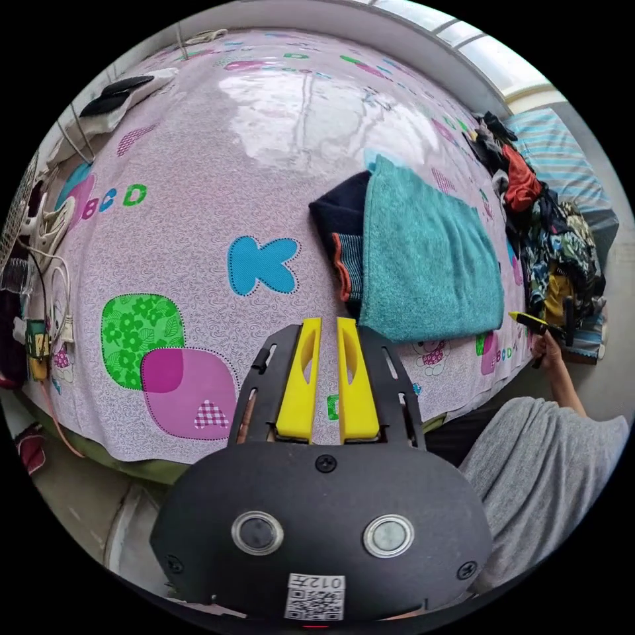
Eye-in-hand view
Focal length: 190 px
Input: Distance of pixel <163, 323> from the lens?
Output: It's about 17.2 centimetres away.
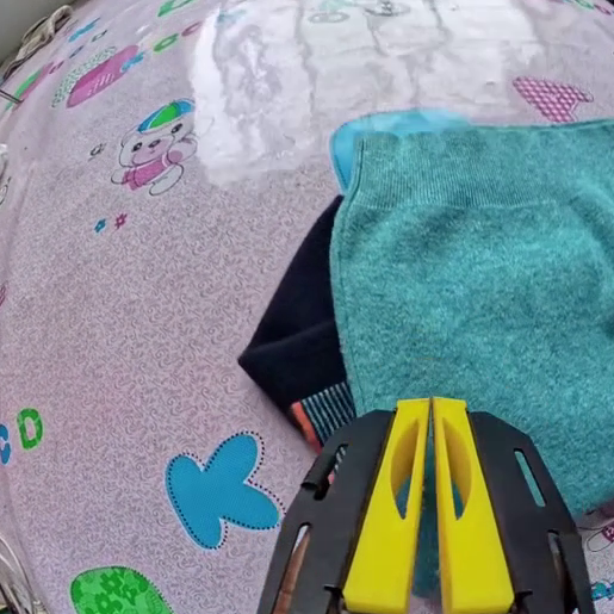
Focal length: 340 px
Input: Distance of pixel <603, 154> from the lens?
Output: It's about 20.7 centimetres away.
